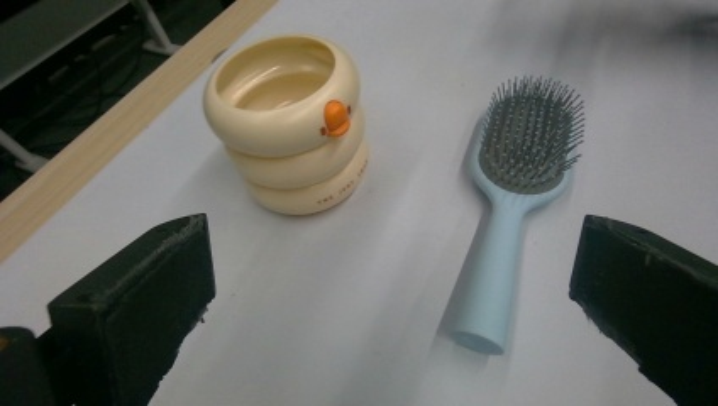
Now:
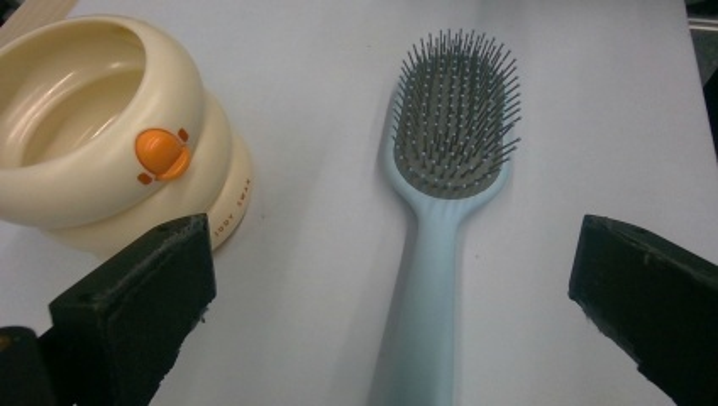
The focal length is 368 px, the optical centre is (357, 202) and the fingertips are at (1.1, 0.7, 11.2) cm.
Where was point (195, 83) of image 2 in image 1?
[357, 82]
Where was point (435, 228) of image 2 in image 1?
[505, 215]
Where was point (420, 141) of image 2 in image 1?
[502, 146]
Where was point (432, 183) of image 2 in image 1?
[507, 180]
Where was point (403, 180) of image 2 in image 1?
[484, 176]
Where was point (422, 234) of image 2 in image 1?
[495, 215]
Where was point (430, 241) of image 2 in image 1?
[501, 220]
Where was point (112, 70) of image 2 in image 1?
[296, 70]
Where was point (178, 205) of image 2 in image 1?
[327, 162]
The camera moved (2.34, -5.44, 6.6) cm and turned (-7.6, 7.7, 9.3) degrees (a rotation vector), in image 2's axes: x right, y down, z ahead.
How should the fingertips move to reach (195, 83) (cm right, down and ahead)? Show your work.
In image 1: (357, 82)
Lens distortion: small
Corrected for the turn = (357, 82) rotated by (7.6, -7.7, -9.3) degrees = (281, 29)
Parallax in x = 281 - 195 = 86 px
Pixels from centre = 281 - 357 = -76 px
Depth = (focal length · move right - pixels from centre · move ahead) / parallax = (368 · 2.34 - (-76) · 6.6) / 86 = (861.12 - (-501.6)) / 86 = 1362.72 / 86 = 15.8 cm
Right of the camera = (x - centre x) · depth / focal length = (195 - 357) · 15.8 / 368 = -7.0 cm
Down from the camera = (y - centre y) · depth / focal length = (83 - 202) · 15.8 / 368 = -5.1 cm
From the fingertips = (right, down, depth) - fingertips = (-7.0, -5.1, 15.8) - (1.1, 0.7, 11.2) = (-8.1, -5.8, 4.6) cm
Between the fingers? no
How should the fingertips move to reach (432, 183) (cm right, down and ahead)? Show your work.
In image 1: (507, 180)
Lens distortion: small
Corrected for the turn = (507, 180) rotated by (7.6, -7.7, -9.3) degrees = (445, 113)
Parallax in y = 113 - 183 = -70 px
Pixels from centre = 113 - 202 = -89 px
Depth = (focal length · move down - pixels from centre · move ahead) / parallax = (368 · (-5.44) - (-89) · 6.6) / (-70) = (-2001.92 - (-587.4)) / (-70) = -1414.52 / (-70) = 20.2 cm
Right of the camera = (x - centre x) · depth / focal length = (432 - 357) · 20.2 / 368 = 4.1 cm
Down from the camera = (y - centre y) · depth / focal length = (183 - 202) · 20.2 / 368 = -1.0 cm
From the fingertips = (right, down, depth) - fingertips = (4.1, -1.0, 20.2) - (1.1, 0.7, 11.2) = (3.0, -1.7, 9.0) cm
Between the fingers? no
